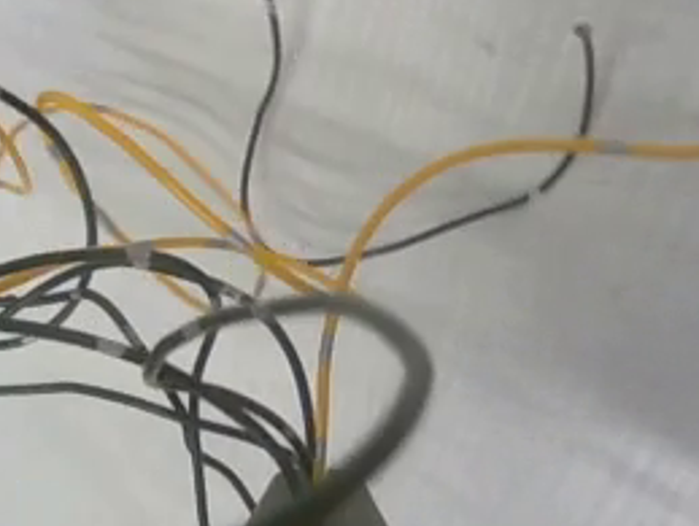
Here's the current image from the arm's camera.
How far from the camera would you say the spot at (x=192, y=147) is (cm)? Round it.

23 cm

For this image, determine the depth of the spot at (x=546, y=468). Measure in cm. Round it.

20 cm

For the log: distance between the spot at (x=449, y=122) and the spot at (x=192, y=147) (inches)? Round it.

2 in

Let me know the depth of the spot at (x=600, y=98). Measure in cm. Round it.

19 cm

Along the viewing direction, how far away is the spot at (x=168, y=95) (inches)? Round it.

9 in

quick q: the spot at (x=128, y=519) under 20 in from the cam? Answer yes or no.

yes

